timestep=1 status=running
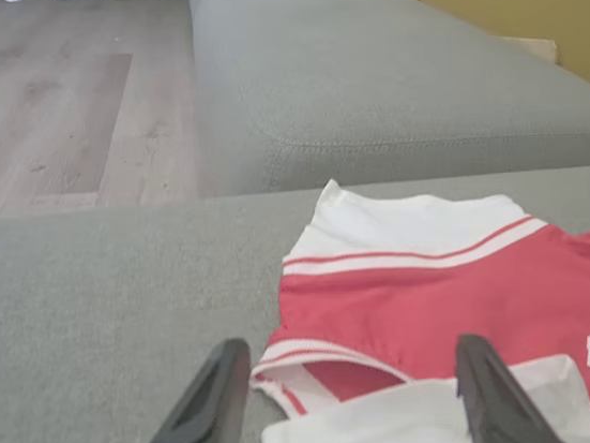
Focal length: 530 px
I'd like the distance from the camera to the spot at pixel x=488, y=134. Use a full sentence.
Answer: From the viewpoint of this photo, the spot at pixel x=488, y=134 is 61.9 cm away.
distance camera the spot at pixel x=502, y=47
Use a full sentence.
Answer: The z-distance from the camera to the spot at pixel x=502, y=47 is 89.3 cm.
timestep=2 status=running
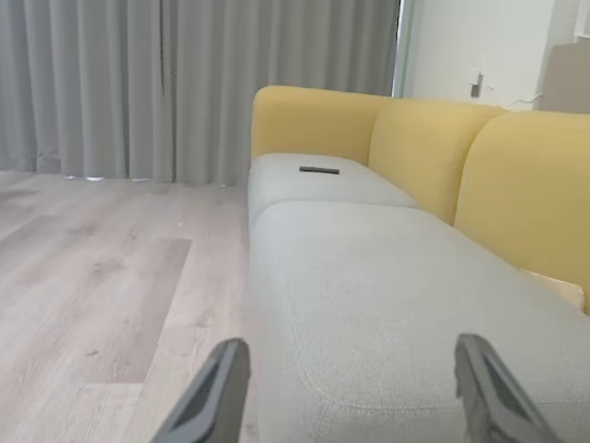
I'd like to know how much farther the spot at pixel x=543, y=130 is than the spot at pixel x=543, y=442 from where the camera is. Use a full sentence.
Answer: The depth of the spot at pixel x=543, y=130 exceeds that of the spot at pixel x=543, y=442 by 120.0 cm.
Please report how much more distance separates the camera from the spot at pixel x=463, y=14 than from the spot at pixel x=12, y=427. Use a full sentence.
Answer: Taking the spot at pixel x=12, y=427 as the reference, the spot at pixel x=463, y=14 is farther away by 153.9 cm.
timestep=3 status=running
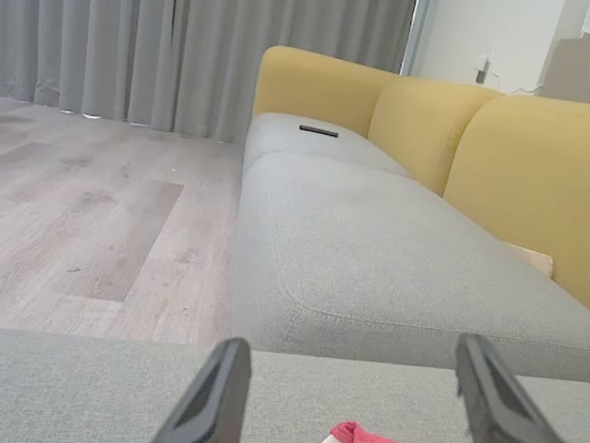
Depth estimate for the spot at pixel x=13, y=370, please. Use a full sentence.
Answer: The spot at pixel x=13, y=370 sits 36.6 cm from the camera.
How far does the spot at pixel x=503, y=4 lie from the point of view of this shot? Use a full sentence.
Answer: In camera coordinates, the spot at pixel x=503, y=4 has a depth of 229.6 cm.
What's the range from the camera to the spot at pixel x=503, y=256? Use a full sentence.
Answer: Looking through the camera, the spot at pixel x=503, y=256 is about 95.2 cm away.
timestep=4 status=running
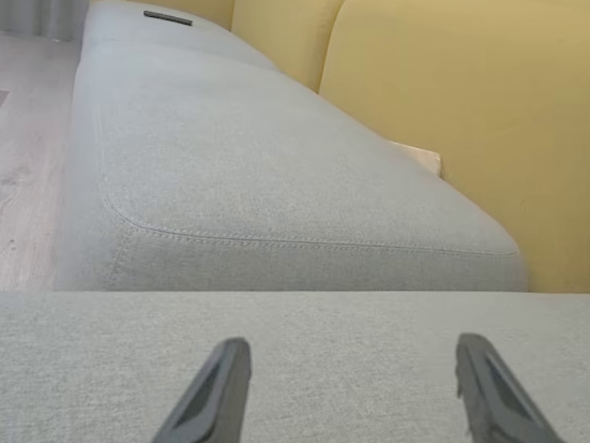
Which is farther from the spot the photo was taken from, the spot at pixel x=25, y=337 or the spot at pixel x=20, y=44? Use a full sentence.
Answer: Between the spot at pixel x=25, y=337 and the spot at pixel x=20, y=44, the one lying at greater depth is the spot at pixel x=20, y=44.
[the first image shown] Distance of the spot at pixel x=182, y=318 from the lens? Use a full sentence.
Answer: Looking through the camera, the spot at pixel x=182, y=318 is about 25.9 cm away.
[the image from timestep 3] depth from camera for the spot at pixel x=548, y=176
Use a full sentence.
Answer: From where the picture was taken, the spot at pixel x=548, y=176 is about 113.7 cm away.
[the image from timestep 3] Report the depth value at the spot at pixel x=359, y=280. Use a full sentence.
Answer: From the lens, the spot at pixel x=359, y=280 is about 70.9 cm away.
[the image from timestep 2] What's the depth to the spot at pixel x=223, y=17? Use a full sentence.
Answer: In camera coordinates, the spot at pixel x=223, y=17 has a depth of 356.2 cm.
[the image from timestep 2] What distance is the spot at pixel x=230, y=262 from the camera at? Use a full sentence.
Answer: The picture puts the spot at pixel x=230, y=262 at a depth of 213.5 cm.
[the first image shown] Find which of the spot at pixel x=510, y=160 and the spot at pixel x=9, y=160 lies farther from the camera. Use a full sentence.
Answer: Of the spot at pixel x=510, y=160 and the spot at pixel x=9, y=160, the camera is farther from the spot at pixel x=9, y=160.
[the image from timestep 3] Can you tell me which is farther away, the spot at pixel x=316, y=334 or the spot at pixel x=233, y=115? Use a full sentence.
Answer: Of the spot at pixel x=316, y=334 and the spot at pixel x=233, y=115, the one farther from the camera is the spot at pixel x=233, y=115.
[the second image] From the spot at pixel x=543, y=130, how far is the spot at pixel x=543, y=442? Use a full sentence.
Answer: The distance from the spot at pixel x=543, y=130 to the spot at pixel x=543, y=442 is 135.3 cm.
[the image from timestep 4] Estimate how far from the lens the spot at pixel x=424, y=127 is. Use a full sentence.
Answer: From the look of it, the spot at pixel x=424, y=127 is 105.7 cm from the camera.
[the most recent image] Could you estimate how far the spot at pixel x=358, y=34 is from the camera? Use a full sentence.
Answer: From the look of it, the spot at pixel x=358, y=34 is 140.8 cm from the camera.
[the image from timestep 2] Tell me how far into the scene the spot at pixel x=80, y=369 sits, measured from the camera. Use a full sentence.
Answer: The spot at pixel x=80, y=369 has a depth from the camera of 125.8 cm.
